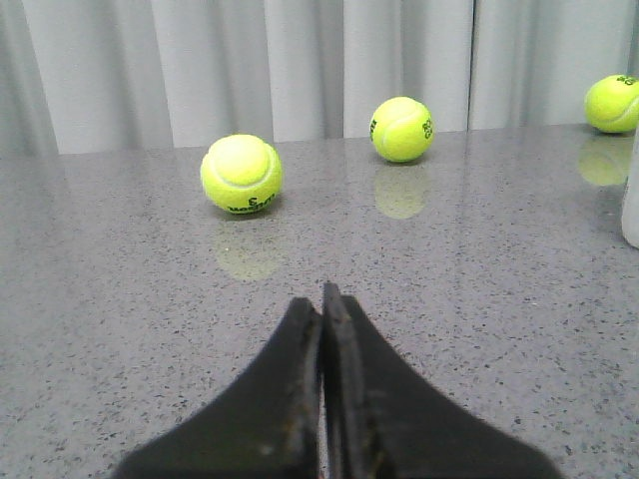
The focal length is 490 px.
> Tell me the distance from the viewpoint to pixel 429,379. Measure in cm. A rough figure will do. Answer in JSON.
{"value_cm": 23}
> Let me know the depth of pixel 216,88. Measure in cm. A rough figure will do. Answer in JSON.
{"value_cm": 64}
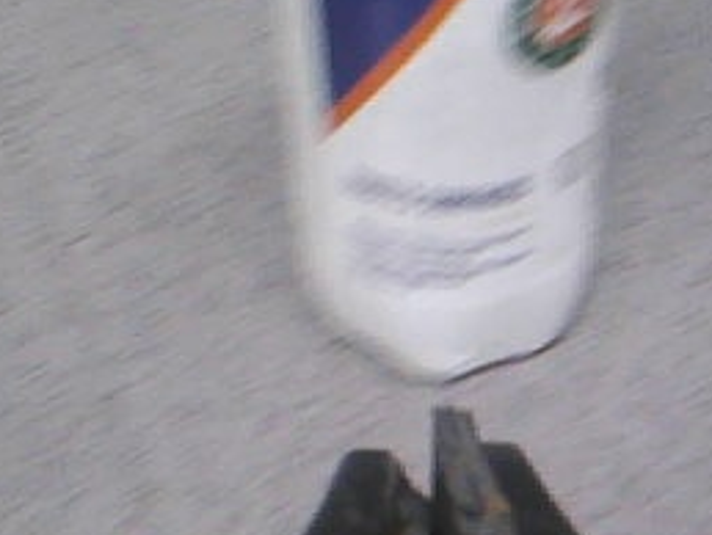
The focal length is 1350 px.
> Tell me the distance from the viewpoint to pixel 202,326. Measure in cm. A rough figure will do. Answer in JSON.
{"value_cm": 36}
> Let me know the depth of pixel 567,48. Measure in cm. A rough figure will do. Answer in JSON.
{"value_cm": 27}
